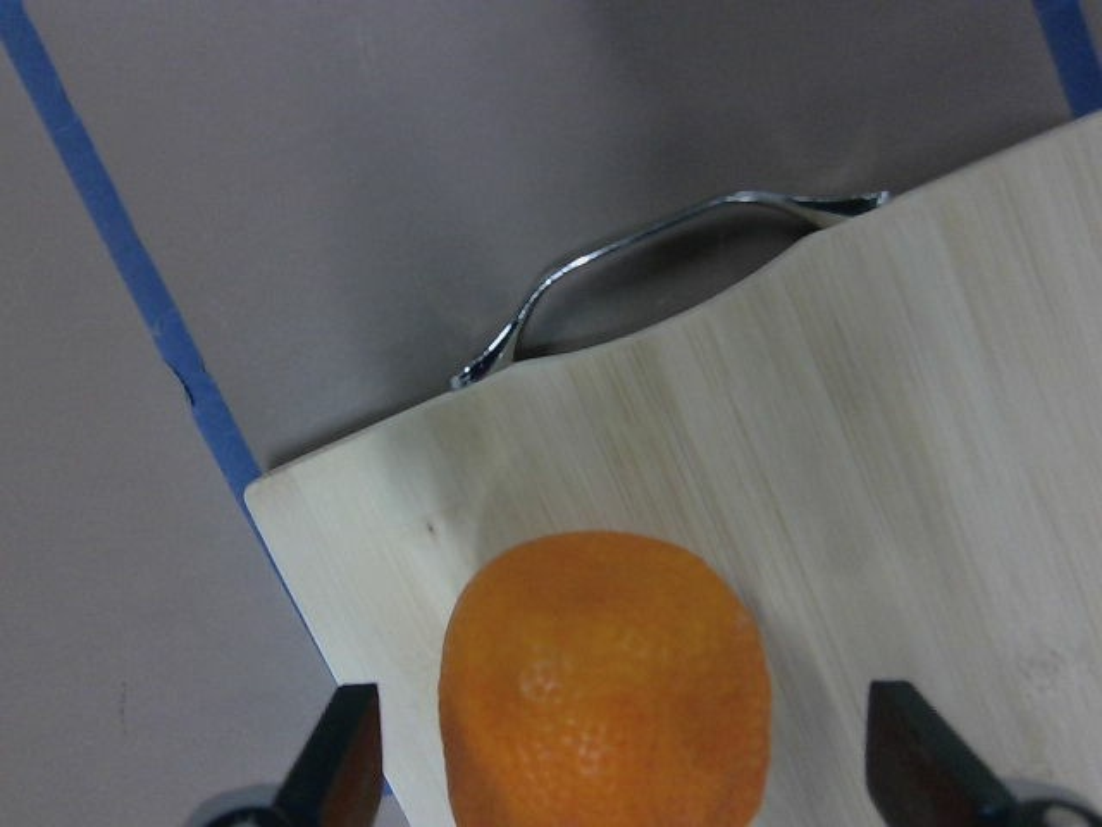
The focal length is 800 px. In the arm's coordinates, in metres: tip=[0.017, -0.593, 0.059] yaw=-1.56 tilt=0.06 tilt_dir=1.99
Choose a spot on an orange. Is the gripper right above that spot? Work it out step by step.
Orange: pixel (606, 676)
Going straight down, the gripper lands at: (617, 703)
Gap right in the picture ≈ -0.003 m
Gap up in the picture ≈ 0.012 m
Picture right, in the arm's axes = (cos(yaw), sin(yaw)) = (cos(-1.56), sin(-1.56)) = (0.011, -1.000)
Picture up, in the arm's axes = (-sin(yaw), cos(yaw)) = (1.000, 0.011)
Move = gap right × picture right + gap up × picture up = -0.003 × (0.011, -1.000) + 0.012 × (1.000, 0.011) = (0.012, 0.003) m
New position = tip + move = (0.017, -0.593) + (0.012, 0.003) = (0.029, -0.590) m
Distance to move = √(0.012² + 0.003²) = 0.012 m
Lined up (within 0.02 m)? 0.012 < 0.02, so yes
